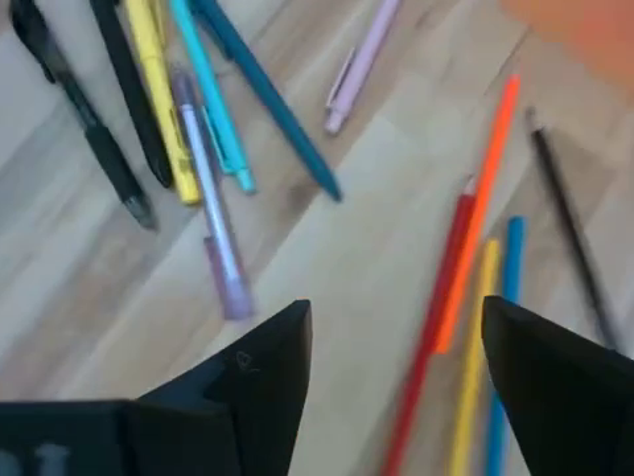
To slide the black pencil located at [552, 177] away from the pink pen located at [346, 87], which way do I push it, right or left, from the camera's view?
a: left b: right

b

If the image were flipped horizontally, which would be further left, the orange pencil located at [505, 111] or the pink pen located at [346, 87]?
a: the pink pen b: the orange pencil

b

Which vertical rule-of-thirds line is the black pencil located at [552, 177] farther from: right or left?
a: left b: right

a

